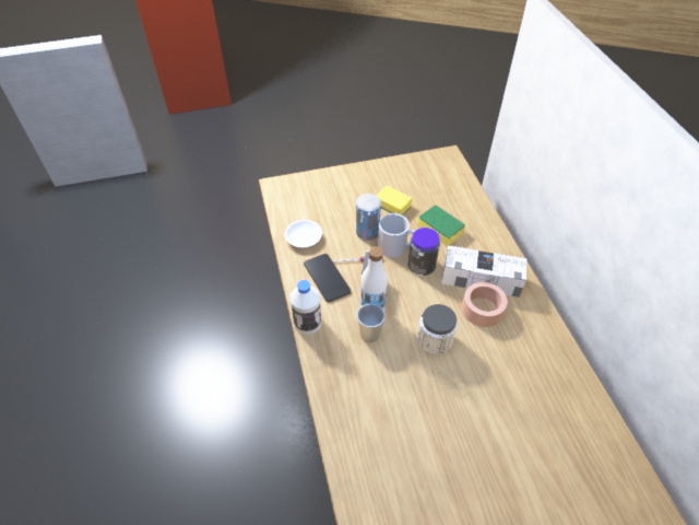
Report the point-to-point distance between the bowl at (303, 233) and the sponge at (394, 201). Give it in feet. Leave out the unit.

1

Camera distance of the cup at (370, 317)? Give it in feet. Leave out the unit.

4

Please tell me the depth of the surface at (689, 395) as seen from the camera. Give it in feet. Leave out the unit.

4

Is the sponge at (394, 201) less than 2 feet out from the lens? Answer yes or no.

No.

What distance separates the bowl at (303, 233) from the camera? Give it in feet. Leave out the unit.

5

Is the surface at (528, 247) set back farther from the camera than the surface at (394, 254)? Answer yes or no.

Yes.

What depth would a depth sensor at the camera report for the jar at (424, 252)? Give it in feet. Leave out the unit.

5

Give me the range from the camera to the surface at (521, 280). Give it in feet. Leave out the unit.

5

